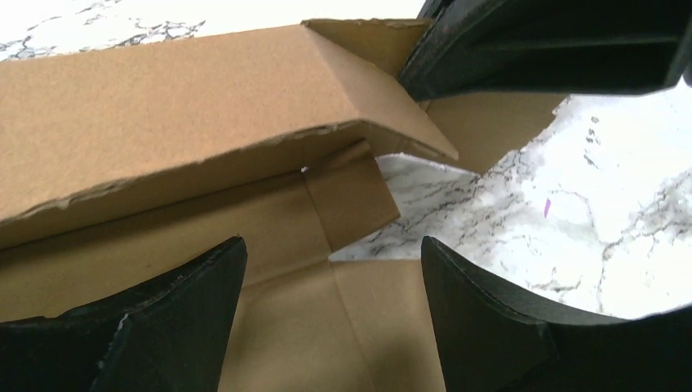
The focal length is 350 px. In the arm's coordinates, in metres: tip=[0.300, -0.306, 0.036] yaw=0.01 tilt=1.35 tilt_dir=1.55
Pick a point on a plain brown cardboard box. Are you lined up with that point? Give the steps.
Plain brown cardboard box: pixel (184, 143)
Where the gripper would land if lowered straight down: (332, 244)
Gap right in the picture: about -0.038 m
Gap up in the picture: about -0.009 m (measured parallel to the ground, though from here the point appears above the landing spot)
Picture right, in the arm's axes = (cos(yaw), sin(yaw)) = (cos(0.01), sin(0.01)) = (1.000, 0.010)
Picture up, in the arm's axes = (-sin(yaw), cos(yaw)) = (-0.010, 1.000)
Move = gap right * picture right + gap up * picture up = -0.038 * (1.000, 0.010) + (-0.009) * (-0.010, 1.000) = (-0.038, -0.009) m
Goal = tip + move = (0.300, -0.306) + (-0.038, -0.009) = (0.262, -0.315) m
Distance to move = sqrt((-0.038)^2 + (-0.009)^2) = 0.039 m
Lined up (within 0.02 m)? 0.039 >= 0.02, so no
